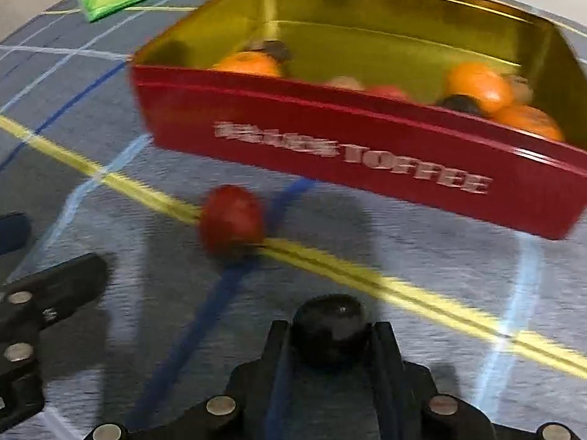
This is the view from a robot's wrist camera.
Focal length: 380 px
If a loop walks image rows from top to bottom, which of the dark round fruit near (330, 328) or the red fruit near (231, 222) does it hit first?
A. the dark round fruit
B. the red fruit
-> B. the red fruit
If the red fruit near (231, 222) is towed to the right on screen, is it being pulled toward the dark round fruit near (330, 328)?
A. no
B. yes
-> B. yes
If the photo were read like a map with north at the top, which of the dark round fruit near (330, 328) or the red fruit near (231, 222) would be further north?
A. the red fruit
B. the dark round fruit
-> A. the red fruit
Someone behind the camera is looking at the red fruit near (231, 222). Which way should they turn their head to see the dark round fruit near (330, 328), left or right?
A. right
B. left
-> A. right
